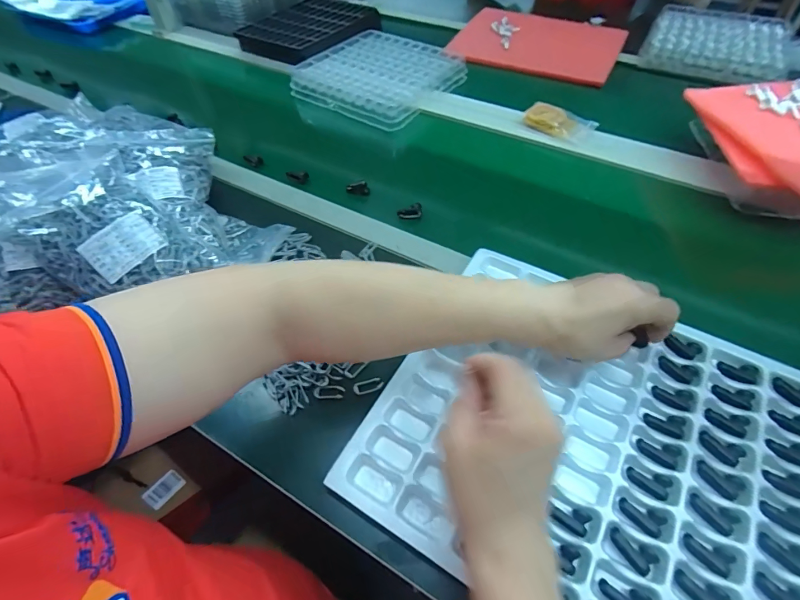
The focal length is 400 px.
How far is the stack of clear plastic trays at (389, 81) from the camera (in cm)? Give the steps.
Edge pixels: (290, 86), (466, 69)
Physical size: about 35.9 cm
Apparent size = sqrt((466 - 290)^2 + (86 - 69)^2) = 177 px
Distance = focal length * physical size / apparent size = 400 * 35.9 / 177 = 81.1 cm
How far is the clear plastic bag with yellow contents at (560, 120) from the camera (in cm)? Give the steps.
Edge pixels: (525, 111), (587, 134)
Physical size: about 11.6 cm
Apparent size = sqrt((587 - 525)^2 + (134 - 111)^2) = 66 px
Distance = focal length * physical size / apparent size = 400 * 11.6 / 66 = 70.3 cm
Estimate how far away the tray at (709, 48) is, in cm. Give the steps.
Edge pixels: (645, 37), (799, 58)
Physical size: about 33.1 cm
Apparent size = sqrt((799 - 645)^2 + (58 - 37)^2) = 155 px
Distance = focal length * physical size / apparent size = 400 * 33.1 / 155 = 85.4 cm
